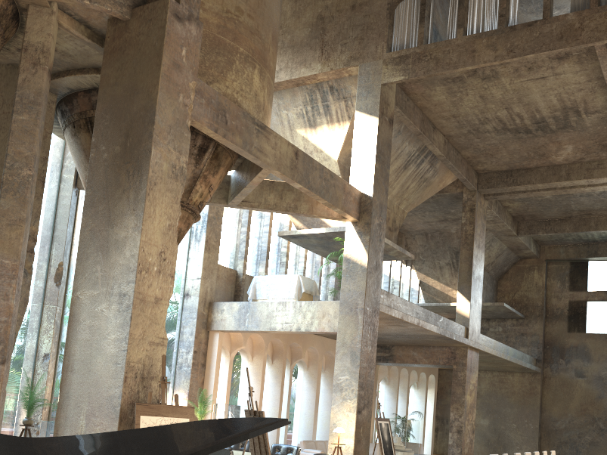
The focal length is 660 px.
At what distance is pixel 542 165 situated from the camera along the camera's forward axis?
65.9 feet

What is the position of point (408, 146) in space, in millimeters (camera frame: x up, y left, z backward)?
(2192, -2884, -18603)

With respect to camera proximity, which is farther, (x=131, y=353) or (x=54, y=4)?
(x=54, y=4)

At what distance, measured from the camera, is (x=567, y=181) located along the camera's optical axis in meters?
19.7

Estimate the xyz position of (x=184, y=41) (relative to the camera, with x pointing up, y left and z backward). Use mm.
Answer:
(2296, 1491, -8852)

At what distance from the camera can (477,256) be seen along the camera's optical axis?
2088cm

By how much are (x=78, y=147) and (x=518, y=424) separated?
72.8ft

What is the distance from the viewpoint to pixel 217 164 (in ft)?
39.2

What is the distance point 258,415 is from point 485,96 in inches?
423

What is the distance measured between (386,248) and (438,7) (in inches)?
270

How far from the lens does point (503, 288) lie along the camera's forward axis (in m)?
29.0

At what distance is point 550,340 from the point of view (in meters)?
27.6

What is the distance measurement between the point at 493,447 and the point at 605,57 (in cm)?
1891

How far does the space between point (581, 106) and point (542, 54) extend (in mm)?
3668

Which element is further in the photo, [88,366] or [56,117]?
[56,117]

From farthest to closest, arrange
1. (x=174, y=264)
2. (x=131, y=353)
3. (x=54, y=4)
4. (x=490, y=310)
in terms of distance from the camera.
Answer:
(x=490, y=310) → (x=54, y=4) → (x=174, y=264) → (x=131, y=353)

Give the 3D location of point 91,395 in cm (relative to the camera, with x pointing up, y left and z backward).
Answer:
(-196, 248, -769)

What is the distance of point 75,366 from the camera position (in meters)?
7.96

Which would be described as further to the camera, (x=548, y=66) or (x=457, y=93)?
(x=457, y=93)

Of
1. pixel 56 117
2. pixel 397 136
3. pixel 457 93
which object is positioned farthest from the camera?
pixel 397 136

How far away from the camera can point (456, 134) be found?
18665mm

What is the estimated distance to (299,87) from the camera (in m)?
16.9

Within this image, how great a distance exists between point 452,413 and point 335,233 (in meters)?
6.88
